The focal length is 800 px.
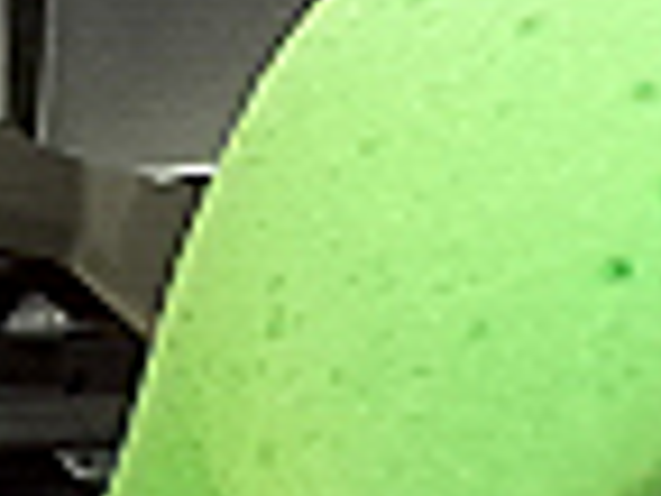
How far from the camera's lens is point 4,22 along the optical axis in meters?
0.474

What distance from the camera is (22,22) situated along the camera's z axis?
0.485 meters

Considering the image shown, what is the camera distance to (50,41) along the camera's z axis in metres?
0.498

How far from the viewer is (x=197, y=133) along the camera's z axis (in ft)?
1.512

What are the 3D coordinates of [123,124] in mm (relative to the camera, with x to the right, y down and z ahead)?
(-123, -74, 475)

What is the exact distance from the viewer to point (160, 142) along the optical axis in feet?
1.530

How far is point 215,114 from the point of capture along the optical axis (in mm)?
460

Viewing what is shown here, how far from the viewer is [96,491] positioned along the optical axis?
0.430 m

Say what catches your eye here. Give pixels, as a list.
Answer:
- sponge (601, 270)

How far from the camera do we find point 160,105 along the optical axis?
1.544 feet

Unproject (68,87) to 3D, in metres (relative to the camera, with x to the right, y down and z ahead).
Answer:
(-0.161, -0.099, 0.489)

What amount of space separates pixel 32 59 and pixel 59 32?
0.085 feet
